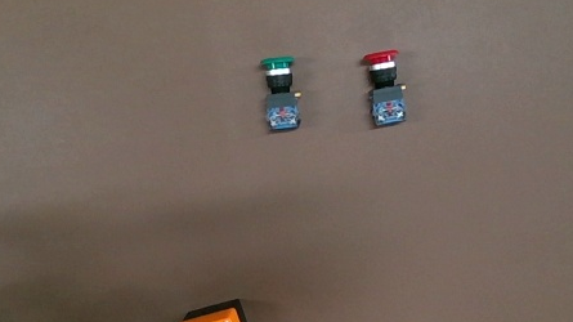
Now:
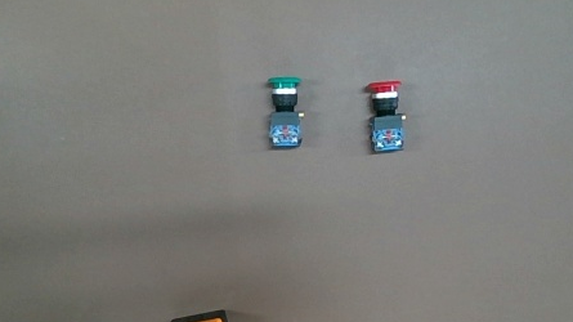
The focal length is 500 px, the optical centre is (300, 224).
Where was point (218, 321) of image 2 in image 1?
[232, 311]
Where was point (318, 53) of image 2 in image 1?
[310, 29]
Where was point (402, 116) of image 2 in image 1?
[402, 86]
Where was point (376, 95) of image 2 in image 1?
[373, 67]
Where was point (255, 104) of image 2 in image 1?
[250, 89]
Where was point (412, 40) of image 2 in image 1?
[407, 6]
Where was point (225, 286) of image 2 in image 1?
[237, 275]
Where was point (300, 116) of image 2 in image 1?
[297, 96]
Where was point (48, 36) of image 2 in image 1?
[38, 39]
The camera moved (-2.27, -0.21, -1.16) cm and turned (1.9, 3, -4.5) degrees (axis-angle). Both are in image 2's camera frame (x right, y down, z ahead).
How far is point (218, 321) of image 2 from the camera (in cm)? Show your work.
Same point in image 1: (232, 311)
Lens distortion: small
Without the rotation = (232, 311) rotated by (-1.9, -3, 4.5) degrees = (197, 322)
Parallax in x = 197 - 218 = -21 px
Pixels from centre = 197 - 300 = -103 px
Depth = (focal length × move right - pixels from centre × move ahead) / parallax = (500 × (-2.27) - (-103) × (-1.16)) / (-21) = (-1135 - 119.48) / (-21) = -1254.48 / (-21) = 59.7 cm
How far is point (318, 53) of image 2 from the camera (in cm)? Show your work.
Same point in image 1: (310, 29)
Lens distortion: small
Without the rotation = (310, 29) rotated by (-1.9, -3, 4.5) degrees = (298, 48)
Parallax in x = 298 - 318 = -20 px
Pixels from centre = 298 - 300 = -2 px
Depth = (focal length × move right - pixels from centre × move ahead) / parallax = (500 × (-2.27) - (-2) × (-1.16)) / (-20) = (-1135 - 2.32) / (-20) = -1137.32 / (-20) = 56.9 cm
